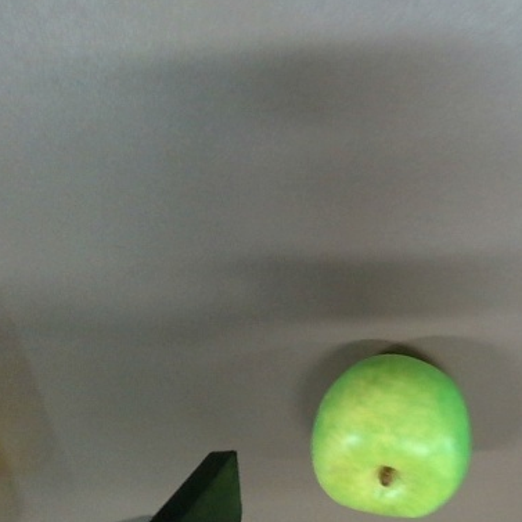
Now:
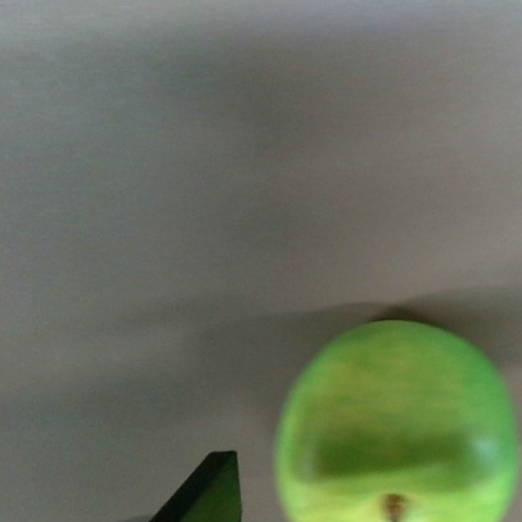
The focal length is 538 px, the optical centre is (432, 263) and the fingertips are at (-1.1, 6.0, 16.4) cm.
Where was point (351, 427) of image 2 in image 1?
[362, 420]
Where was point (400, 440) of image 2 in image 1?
[393, 432]
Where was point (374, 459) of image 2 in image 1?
[376, 442]
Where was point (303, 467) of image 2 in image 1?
[330, 443]
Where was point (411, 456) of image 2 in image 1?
[399, 442]
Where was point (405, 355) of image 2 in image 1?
[401, 378]
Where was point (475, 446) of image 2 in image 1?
[440, 440]
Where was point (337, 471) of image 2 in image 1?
[351, 448]
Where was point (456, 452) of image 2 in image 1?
[428, 442]
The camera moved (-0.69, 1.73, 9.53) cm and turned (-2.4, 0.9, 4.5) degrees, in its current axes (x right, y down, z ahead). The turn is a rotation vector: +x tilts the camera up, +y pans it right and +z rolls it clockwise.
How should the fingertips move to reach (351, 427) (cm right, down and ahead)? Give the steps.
Same point in image 1: (362, 420)
Lens distortion: small
Corrected for the turn = (362, 420) rotated by (2.4, -0.9, -4.5) degrees = (366, 401)
Shift in y = 401 - 427 = -26 px
Pixels from centre = 401 - 263 = 138 px
Depth = (focal length * move down - pixels from centre * move ahead) / shift = (538 * 1.73 - 138 * 9.53) / (-26) = (930.74 - 1315.14) / (-26) = -384.4 / (-26) = 14.8 cm
Right of the camera = (x - centre x) * depth / focal length = (351 - 432) * 14.8 / 538 = -2.2 cm
Down from the camera = (y - centre y) * depth / focal length = (427 - 263) * 14.8 / 538 = 4.5 cm
Offset = (right, down, depth) - fingertips = (-2.2, 4.5, 14.8) - (-1.1, 6.0, 16.4) = (-1.1, -1.5, -1.6) cm
Between the fingers? maybe
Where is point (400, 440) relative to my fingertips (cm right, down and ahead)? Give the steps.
Same point in image 1: (393, 432)
Lens distortion: small
Corrected for the turn = (393, 432) rotated by (2.4, -0.9, -4.5) degrees = (397, 411)
Shift in y = 411 - 440 = -29 px
Pixels from centre = 411 - 263 = 148 px
Depth = (focal length * move down - pixels from centre * move ahead) / shift = (538 * 1.73 - 148 * 9.53) / (-29) = (930.74 - 1410.44) / (-29) = -479.7 / (-29) = 16.5 cm
Right of the camera = (x - centre x) * depth / focal length = (400 - 432) * 16.5 / 538 = -1.0 cm
Down from the camera = (y - centre y) * depth / focal length = (440 - 263) * 16.5 / 538 = 5.4 cm
Offset = (right, down, depth) - fingertips = (-1.0, 5.4, 16.5) - (-1.1, 6.0, 16.4) = (0.1, -0.6, 0.1) cm
Between the fingers? yes
